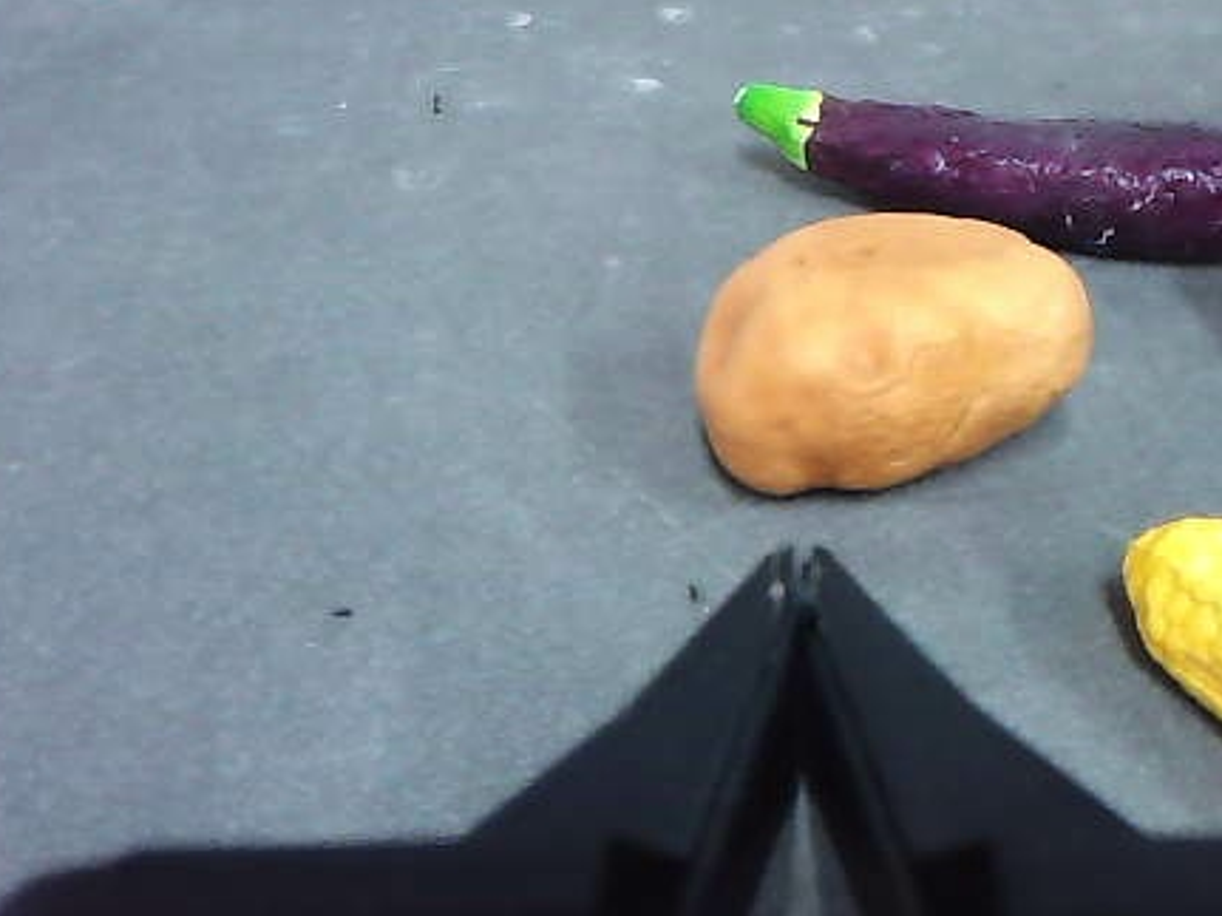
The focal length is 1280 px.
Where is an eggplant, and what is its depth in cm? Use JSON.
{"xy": [1121, 188], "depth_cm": 37.7}
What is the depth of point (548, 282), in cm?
37.6
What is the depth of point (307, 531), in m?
0.29
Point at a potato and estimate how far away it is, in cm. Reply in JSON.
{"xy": [886, 344], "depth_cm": 27.2}
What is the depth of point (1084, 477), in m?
0.31
